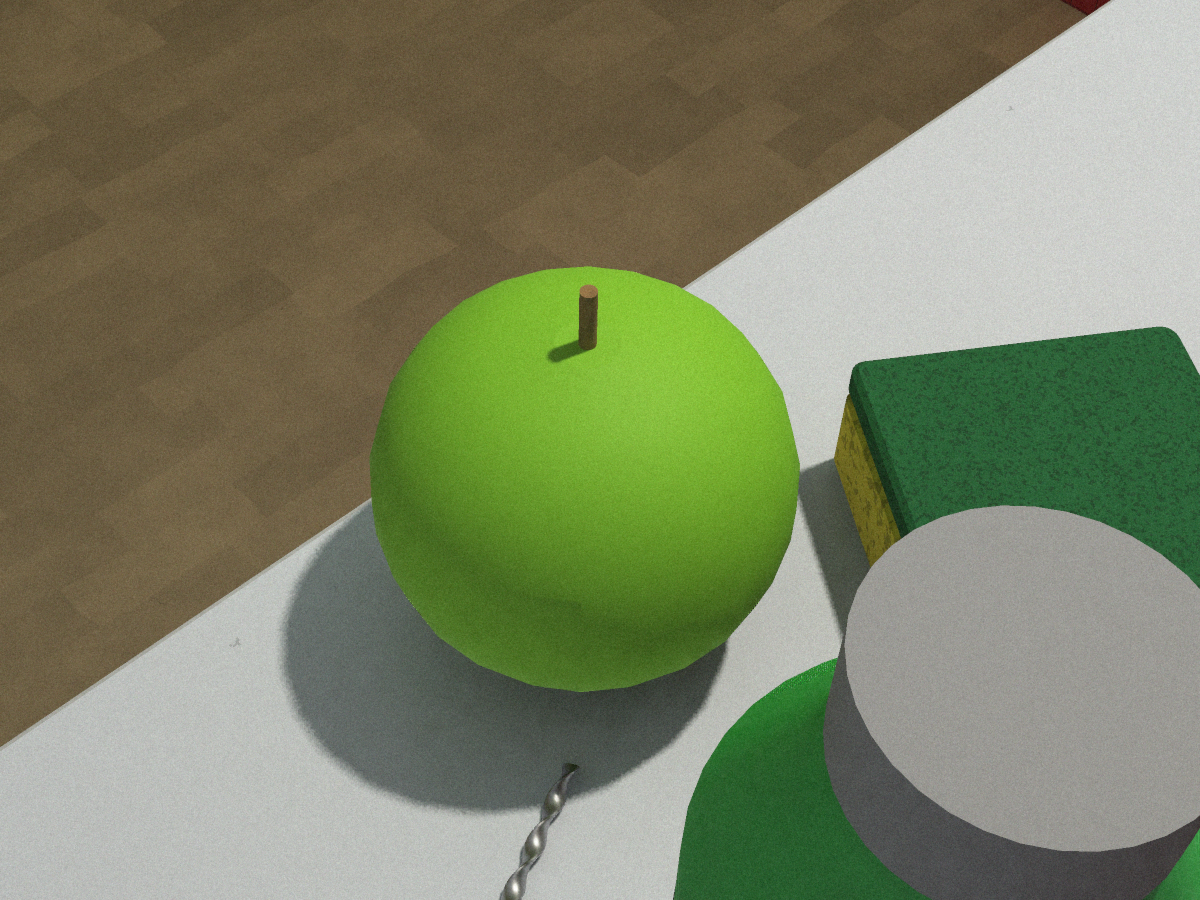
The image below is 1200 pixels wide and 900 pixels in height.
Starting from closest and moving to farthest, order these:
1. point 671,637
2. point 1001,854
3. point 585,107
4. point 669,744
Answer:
point 1001,854, point 671,637, point 669,744, point 585,107

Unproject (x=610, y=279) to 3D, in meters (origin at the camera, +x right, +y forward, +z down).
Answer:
(0.002, 0.240, -0.025)

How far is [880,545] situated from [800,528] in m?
0.019

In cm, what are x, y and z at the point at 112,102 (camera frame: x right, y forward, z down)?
(-51.7, 176.3, -36.9)

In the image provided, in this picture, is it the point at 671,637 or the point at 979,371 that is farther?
the point at 979,371

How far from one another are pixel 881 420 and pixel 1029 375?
2.7 cm

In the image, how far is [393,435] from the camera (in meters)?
0.235

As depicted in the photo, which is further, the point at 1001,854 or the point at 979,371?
the point at 979,371

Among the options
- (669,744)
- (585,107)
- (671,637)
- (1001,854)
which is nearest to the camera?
(1001,854)

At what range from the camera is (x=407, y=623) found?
0.268 m

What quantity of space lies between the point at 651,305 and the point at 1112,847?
0.132m

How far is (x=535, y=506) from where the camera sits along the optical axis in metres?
0.220

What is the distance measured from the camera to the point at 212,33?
184.1 cm

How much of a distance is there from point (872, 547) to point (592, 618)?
0.066m

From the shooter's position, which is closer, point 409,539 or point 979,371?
point 409,539

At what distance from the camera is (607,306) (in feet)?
0.765

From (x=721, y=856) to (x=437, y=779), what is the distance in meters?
0.111

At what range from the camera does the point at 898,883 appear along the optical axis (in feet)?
0.424

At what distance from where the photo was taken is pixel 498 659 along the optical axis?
9.28 inches

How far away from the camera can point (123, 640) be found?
134.0 centimetres

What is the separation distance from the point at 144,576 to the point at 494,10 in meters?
0.823

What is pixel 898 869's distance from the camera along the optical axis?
12.6 centimetres

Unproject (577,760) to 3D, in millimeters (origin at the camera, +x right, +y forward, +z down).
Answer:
(-3, 253, 47)
